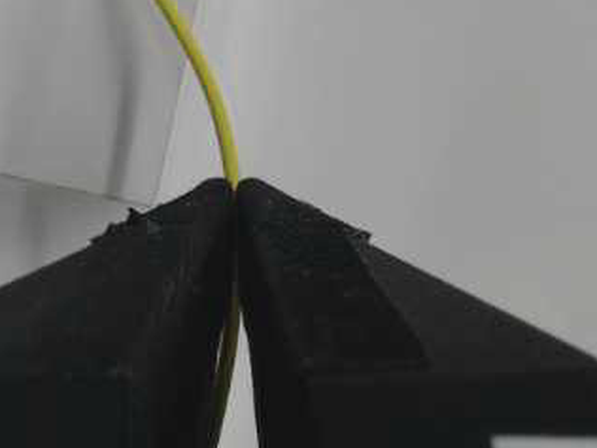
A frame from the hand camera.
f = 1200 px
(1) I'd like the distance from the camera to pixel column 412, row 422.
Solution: 7.4 centimeters
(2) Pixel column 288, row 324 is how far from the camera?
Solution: 9.6 centimeters
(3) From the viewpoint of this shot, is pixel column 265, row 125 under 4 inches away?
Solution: no
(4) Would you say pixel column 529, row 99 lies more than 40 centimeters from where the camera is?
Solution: no
